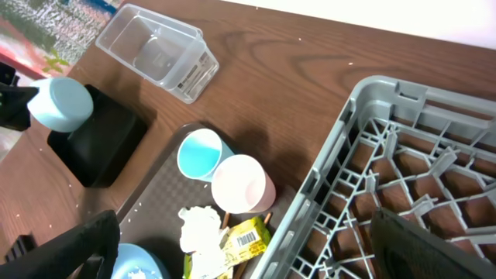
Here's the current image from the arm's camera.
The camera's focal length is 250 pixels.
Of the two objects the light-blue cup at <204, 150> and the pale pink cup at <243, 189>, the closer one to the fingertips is the pale pink cup.
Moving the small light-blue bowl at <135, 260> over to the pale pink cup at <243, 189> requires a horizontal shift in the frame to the right.
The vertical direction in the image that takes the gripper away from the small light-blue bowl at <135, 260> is up.
